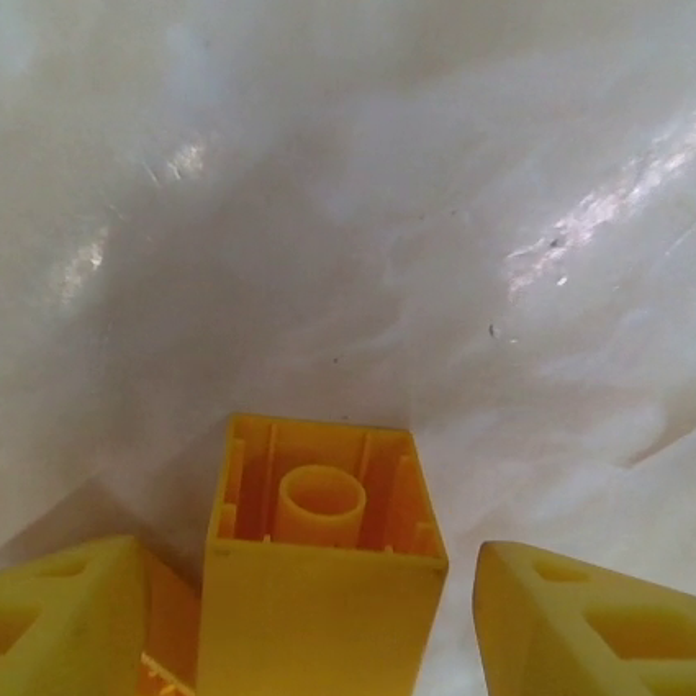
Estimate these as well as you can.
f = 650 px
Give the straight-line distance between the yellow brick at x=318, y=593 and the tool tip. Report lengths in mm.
Approx. 12 mm.
